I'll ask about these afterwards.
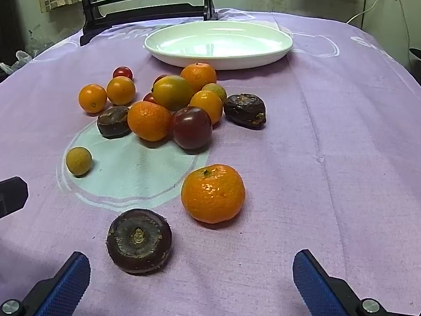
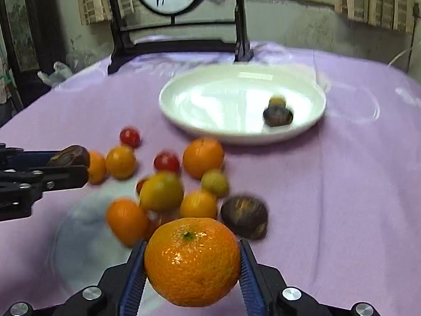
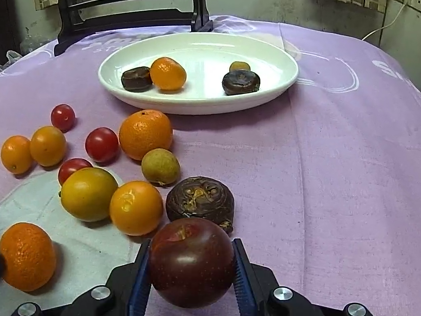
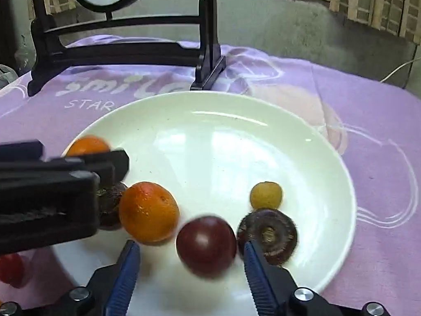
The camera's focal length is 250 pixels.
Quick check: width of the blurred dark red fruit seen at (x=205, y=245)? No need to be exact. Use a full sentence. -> To grasp the blurred dark red fruit seen at (x=205, y=245), the gripper must open about 4 cm.
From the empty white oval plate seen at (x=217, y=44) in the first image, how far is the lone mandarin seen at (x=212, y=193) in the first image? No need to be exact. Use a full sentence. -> A straight line from the empty white oval plate seen at (x=217, y=44) in the first image to the lone mandarin seen at (x=212, y=193) in the first image would be 38 cm long.
